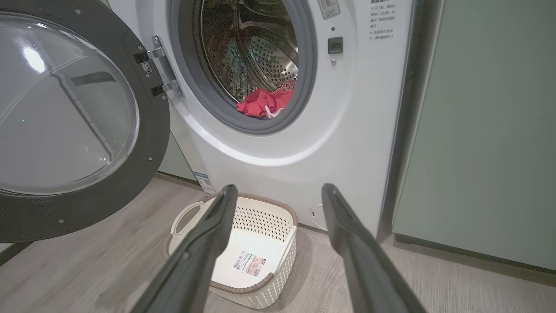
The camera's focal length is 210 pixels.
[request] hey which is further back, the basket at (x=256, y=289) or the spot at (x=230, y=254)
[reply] the spot at (x=230, y=254)
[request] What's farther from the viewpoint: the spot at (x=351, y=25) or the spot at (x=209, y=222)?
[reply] the spot at (x=351, y=25)
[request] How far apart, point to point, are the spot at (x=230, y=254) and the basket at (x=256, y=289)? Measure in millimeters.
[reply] about 267 millimeters
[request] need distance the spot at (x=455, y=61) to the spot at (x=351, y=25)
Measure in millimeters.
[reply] about 151 millimeters
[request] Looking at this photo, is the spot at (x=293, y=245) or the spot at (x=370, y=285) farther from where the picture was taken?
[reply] the spot at (x=293, y=245)
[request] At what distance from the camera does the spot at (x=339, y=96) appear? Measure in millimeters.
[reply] about 375 millimeters
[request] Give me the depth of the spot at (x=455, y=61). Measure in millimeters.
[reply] about 274 millimeters
